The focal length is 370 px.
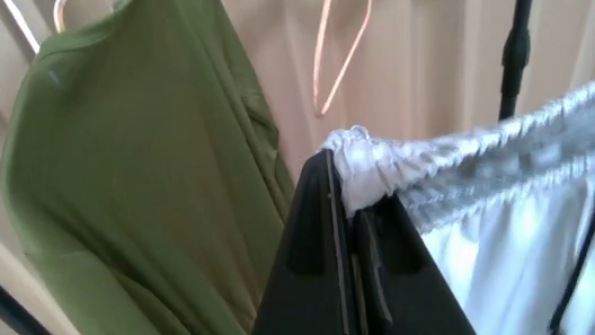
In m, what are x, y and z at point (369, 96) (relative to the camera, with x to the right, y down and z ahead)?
(0.156, -0.154, 0.813)

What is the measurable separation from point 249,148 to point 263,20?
0.893 feet

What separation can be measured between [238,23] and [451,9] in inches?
17.32

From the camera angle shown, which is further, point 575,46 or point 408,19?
point 575,46

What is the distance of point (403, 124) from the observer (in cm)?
87.7

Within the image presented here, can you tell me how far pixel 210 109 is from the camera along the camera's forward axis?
434 mm

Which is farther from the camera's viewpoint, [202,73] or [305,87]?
[305,87]

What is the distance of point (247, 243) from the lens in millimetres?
513

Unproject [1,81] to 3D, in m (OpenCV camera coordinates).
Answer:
(-0.455, -0.131, 0.590)

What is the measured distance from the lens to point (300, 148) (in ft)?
2.66

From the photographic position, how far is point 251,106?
0.54m

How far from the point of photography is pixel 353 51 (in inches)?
29.12

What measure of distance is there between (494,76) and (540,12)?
0.543 ft

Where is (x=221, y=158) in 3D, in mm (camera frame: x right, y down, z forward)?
(-93, -11, 459)

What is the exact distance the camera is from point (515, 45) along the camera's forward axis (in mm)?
496

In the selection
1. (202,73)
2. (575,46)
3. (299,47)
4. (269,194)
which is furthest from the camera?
(575,46)

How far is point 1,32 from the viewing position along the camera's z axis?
539mm

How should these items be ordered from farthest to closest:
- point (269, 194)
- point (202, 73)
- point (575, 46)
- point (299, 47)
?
point (575, 46), point (299, 47), point (269, 194), point (202, 73)

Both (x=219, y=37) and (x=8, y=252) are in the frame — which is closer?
(x=219, y=37)

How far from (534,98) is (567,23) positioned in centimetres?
19.2

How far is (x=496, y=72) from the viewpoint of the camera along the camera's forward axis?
0.89 m

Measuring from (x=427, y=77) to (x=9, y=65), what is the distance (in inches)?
30.25

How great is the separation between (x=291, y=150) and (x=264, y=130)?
9.34 inches
